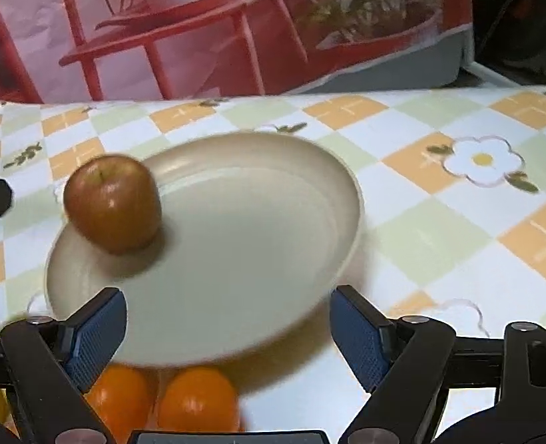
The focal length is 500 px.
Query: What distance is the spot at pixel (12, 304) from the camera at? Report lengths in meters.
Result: roughly 0.309 meters
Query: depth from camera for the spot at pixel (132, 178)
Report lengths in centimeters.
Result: roughly 29.4 centimeters
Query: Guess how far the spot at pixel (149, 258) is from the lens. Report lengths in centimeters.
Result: roughly 31.1 centimeters
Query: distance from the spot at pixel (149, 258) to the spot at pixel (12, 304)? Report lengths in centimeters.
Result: roughly 10.6 centimeters
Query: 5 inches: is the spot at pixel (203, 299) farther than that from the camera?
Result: yes
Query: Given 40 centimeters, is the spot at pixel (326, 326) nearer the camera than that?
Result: yes
